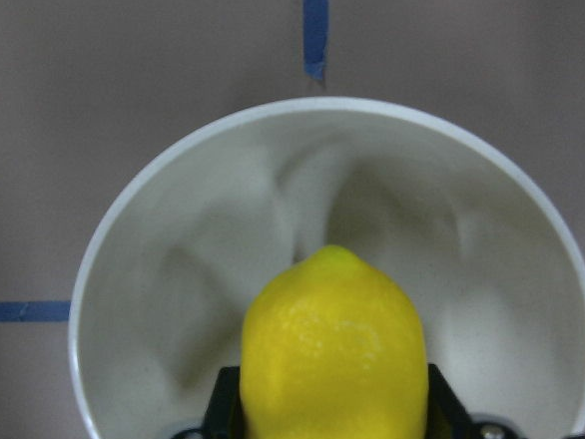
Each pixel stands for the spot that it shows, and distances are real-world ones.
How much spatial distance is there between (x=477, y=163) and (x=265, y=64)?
9.3cm

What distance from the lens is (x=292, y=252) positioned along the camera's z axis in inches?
7.83

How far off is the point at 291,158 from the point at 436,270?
0.264 ft

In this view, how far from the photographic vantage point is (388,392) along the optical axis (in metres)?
0.127

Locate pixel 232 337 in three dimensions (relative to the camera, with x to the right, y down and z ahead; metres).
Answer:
(-0.026, 0.050, 0.197)

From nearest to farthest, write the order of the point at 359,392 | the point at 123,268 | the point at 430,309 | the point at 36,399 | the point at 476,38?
the point at 359,392
the point at 123,268
the point at 476,38
the point at 430,309
the point at 36,399

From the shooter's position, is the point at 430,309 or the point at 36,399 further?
the point at 36,399

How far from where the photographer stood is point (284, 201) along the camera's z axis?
7.45 inches

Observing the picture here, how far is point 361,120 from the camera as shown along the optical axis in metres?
0.136

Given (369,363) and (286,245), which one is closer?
(369,363)

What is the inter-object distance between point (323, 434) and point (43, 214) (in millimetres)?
156

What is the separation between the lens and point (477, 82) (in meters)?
0.182

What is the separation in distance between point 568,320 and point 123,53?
192 millimetres

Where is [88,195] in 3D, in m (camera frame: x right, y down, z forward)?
(-0.089, -0.011, 0.202)

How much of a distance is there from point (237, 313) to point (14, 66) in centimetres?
13.9

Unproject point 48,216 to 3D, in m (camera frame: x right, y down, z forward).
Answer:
(-0.108, -0.002, 0.205)

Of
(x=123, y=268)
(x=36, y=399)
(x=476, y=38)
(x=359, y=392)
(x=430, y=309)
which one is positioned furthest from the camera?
(x=36, y=399)

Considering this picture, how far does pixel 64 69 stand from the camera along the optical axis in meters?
0.192

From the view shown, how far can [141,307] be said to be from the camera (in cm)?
16.1

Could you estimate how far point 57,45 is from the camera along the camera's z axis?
0.190 meters

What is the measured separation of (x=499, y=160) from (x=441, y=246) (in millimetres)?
69

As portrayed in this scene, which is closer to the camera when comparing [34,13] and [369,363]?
[369,363]

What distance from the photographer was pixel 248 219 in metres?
0.187
